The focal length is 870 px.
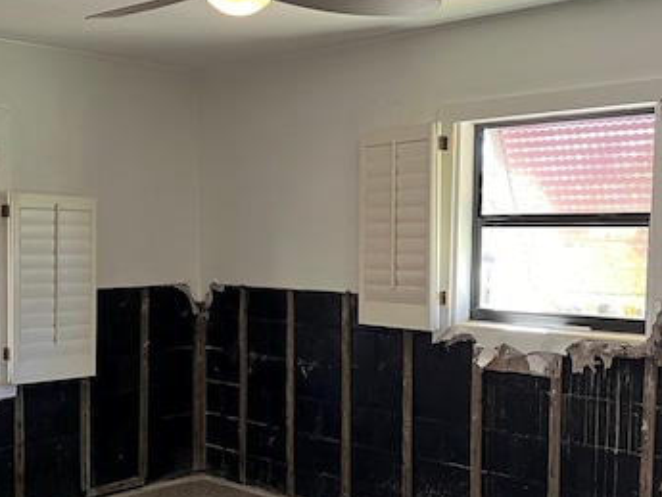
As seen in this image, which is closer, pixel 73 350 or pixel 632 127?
pixel 632 127

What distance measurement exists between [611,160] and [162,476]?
3.14m

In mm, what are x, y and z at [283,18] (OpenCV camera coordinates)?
(-218, -1029, 3973)

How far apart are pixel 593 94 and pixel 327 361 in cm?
195

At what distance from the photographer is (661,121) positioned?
3.52 meters

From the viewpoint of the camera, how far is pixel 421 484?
14.1ft

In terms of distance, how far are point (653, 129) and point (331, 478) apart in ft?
7.95

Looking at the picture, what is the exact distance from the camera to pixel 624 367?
3.62 meters

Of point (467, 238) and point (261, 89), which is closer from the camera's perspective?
point (467, 238)

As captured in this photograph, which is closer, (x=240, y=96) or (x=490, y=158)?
(x=490, y=158)

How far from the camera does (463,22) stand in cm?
410

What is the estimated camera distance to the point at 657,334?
3504mm

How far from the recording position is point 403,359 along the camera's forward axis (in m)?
4.34

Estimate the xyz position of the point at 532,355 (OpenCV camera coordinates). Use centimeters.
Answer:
(90, 48, 389)

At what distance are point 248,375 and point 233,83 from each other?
5.65 ft

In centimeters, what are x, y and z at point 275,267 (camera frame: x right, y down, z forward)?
(-32, 11, 497)

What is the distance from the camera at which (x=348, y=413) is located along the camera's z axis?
4.60 m

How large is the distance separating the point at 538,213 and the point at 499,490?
4.22ft

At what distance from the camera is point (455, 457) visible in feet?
13.7

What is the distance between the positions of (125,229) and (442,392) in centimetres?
204

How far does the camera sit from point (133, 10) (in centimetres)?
279
